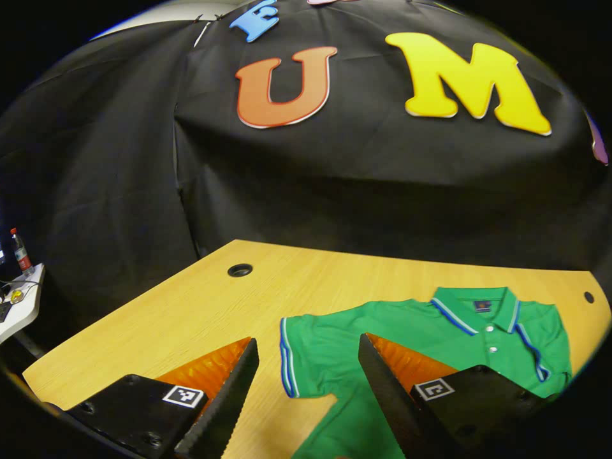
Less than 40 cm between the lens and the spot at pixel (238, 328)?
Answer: Yes
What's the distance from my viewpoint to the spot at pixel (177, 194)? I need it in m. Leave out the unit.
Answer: 0.60
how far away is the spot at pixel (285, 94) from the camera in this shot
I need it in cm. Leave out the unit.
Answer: 40
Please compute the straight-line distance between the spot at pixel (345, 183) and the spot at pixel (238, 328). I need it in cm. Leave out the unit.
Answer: 38
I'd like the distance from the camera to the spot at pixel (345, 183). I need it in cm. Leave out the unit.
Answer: 43
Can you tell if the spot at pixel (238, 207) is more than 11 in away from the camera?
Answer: Yes
